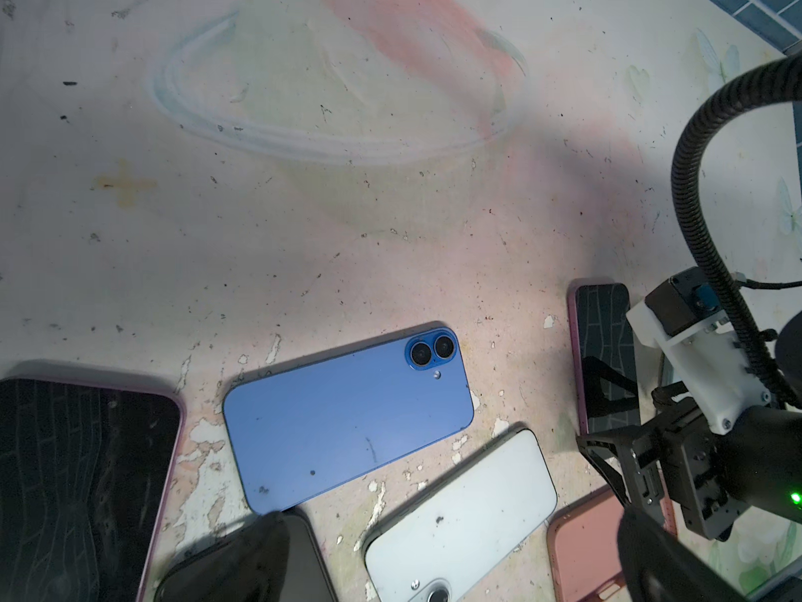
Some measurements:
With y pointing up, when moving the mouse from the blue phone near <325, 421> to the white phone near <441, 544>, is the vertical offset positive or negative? negative
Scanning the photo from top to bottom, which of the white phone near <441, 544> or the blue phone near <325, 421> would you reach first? the blue phone
